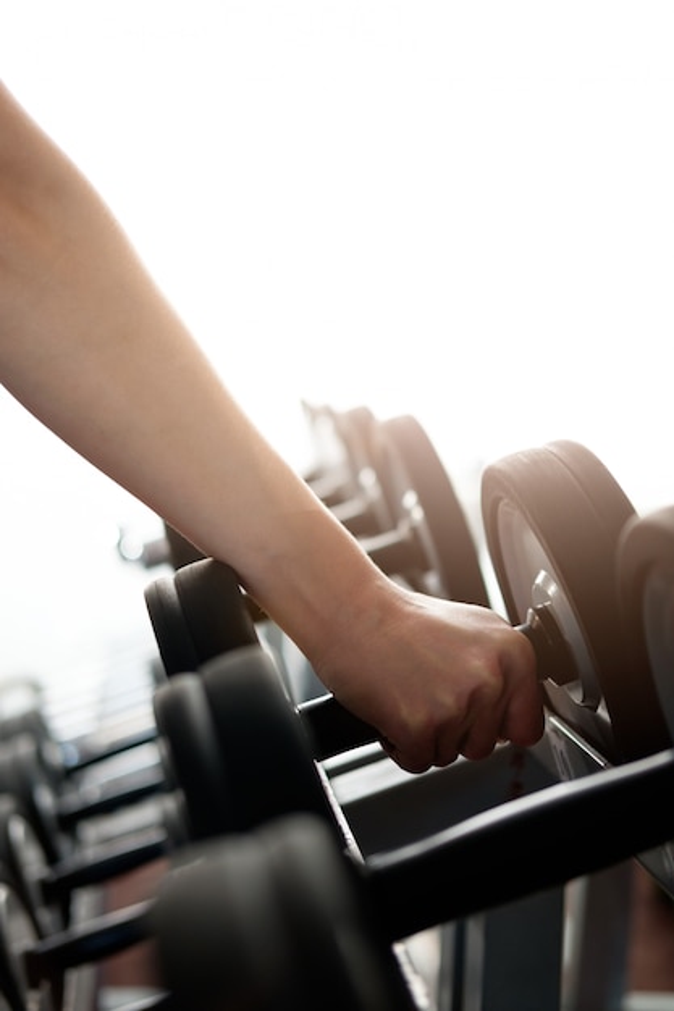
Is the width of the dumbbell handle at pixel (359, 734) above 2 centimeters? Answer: yes
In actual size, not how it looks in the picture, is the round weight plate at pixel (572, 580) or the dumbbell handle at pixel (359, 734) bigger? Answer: the round weight plate
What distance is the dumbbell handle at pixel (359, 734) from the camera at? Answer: ~88.6 centimeters
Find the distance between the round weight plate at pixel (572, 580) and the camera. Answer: ~85.4 centimeters
